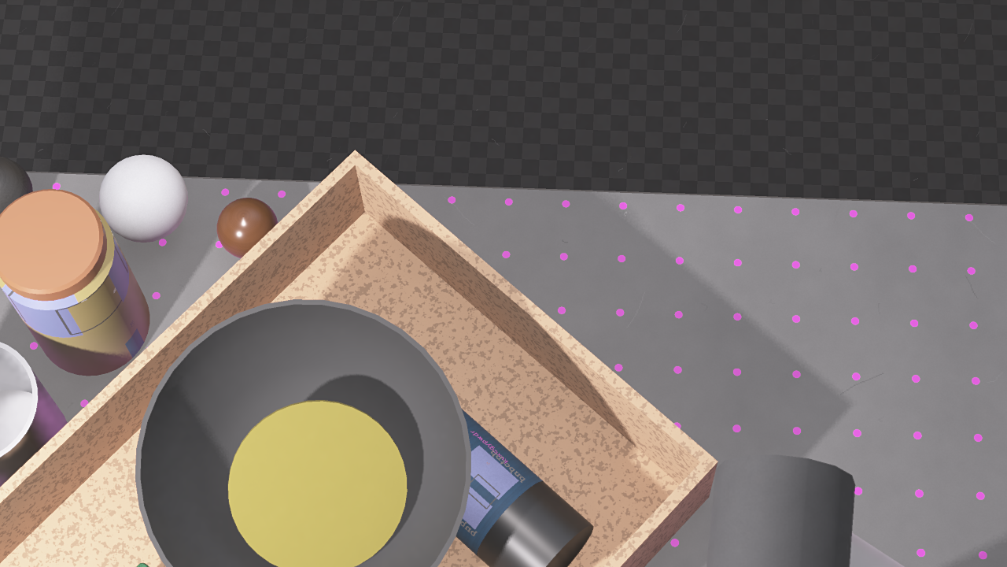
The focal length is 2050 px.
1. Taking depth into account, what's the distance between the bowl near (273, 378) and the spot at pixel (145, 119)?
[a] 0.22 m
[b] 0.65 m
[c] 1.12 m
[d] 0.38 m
c
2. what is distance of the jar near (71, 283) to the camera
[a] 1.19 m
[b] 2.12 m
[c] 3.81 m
a
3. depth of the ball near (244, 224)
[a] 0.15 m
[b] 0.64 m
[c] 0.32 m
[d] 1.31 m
d
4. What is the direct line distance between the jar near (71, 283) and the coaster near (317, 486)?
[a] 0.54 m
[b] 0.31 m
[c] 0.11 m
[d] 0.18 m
d
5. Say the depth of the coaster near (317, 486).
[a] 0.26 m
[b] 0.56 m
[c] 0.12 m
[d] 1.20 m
d
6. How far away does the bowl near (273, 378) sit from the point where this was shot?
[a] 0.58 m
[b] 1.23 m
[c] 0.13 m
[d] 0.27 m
b
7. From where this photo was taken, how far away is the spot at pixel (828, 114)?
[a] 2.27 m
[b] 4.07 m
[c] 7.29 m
a
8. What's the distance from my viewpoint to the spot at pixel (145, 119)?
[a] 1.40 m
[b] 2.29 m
b
